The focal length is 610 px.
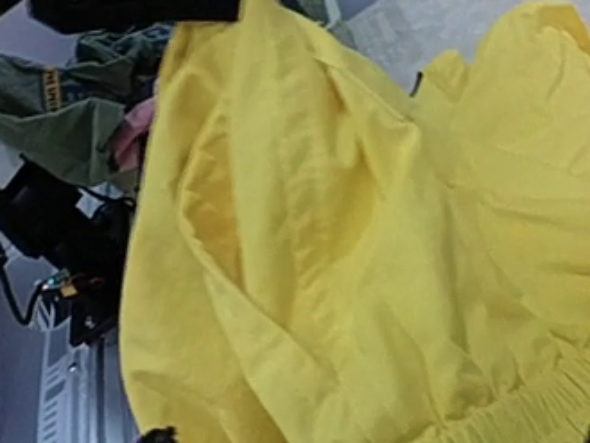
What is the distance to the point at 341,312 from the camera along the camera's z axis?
16.0 centimetres

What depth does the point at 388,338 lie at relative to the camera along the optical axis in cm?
15.0

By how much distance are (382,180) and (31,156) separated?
0.426m

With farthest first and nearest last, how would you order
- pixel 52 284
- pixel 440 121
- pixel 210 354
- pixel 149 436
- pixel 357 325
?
1. pixel 52 284
2. pixel 440 121
3. pixel 210 354
4. pixel 357 325
5. pixel 149 436

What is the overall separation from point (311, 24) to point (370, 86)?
1.13 inches

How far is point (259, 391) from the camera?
16.0 cm

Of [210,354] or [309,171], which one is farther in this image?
[210,354]

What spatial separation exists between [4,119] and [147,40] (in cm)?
16.8

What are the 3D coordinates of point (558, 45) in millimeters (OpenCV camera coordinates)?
(186, -123, 392)

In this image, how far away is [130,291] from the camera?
206mm

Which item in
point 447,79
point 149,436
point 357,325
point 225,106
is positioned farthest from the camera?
point 447,79

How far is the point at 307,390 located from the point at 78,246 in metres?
0.481

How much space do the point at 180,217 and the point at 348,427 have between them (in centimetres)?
8.0

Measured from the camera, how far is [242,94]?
0.171m

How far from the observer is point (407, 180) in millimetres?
157

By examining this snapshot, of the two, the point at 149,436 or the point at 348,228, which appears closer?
the point at 149,436

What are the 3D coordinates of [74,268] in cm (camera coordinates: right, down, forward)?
(-22.0, 5.0, 58.5)

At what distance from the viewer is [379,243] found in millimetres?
159

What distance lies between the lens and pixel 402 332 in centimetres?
15.2

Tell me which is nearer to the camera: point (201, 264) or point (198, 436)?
point (201, 264)

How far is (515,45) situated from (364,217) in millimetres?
299

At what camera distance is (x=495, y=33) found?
16.12 inches

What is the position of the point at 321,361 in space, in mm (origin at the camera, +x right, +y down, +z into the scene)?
(6, 36, 157)
